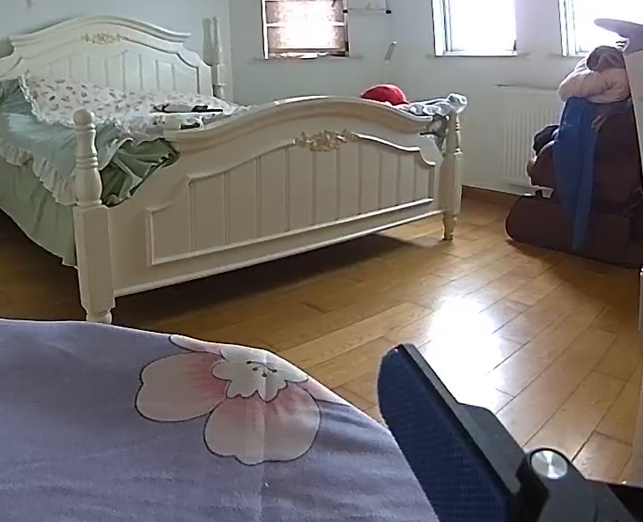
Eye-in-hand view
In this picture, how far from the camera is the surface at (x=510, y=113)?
Roughly 126.4 inches from the viewpoint.
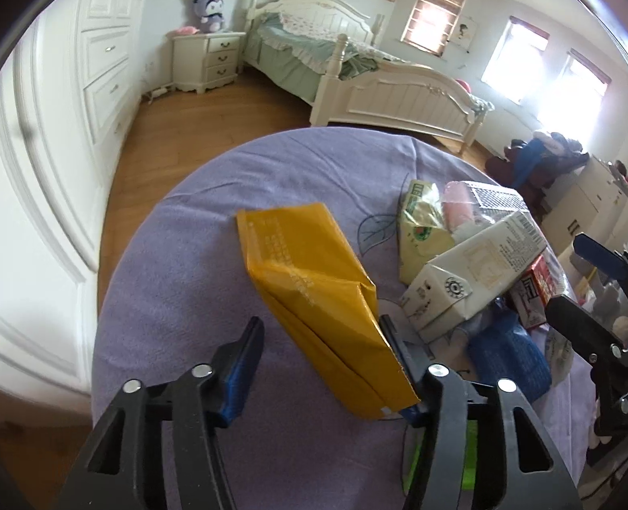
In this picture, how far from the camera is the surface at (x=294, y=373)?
Roughly 4.5 inches from the viewpoint.
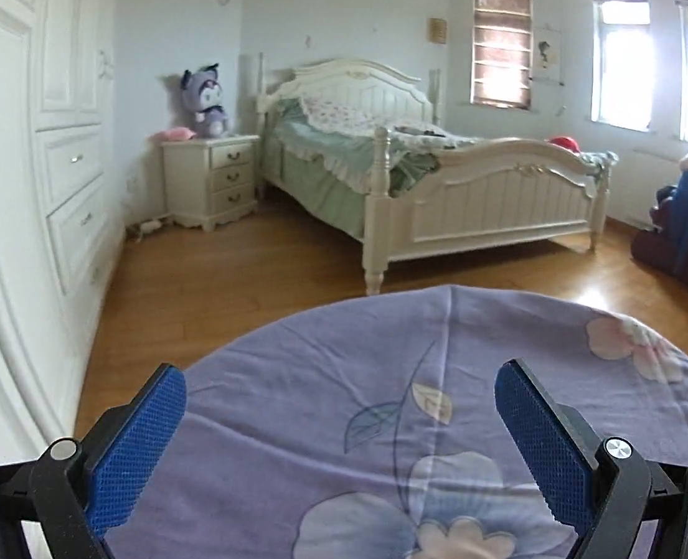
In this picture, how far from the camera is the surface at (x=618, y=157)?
Roughly 105.8 inches from the viewpoint.
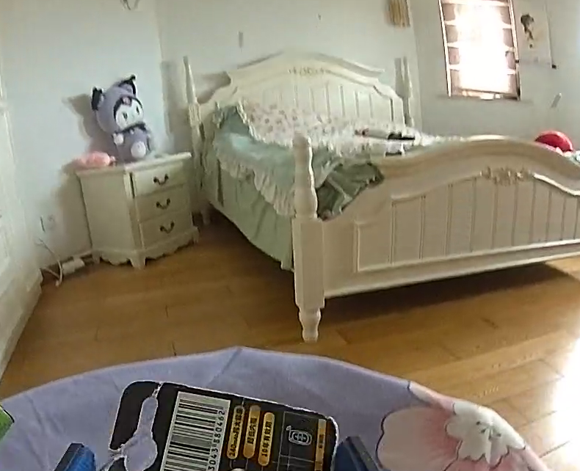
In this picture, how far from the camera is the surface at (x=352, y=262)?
Roughly 62.5 inches from the viewpoint.
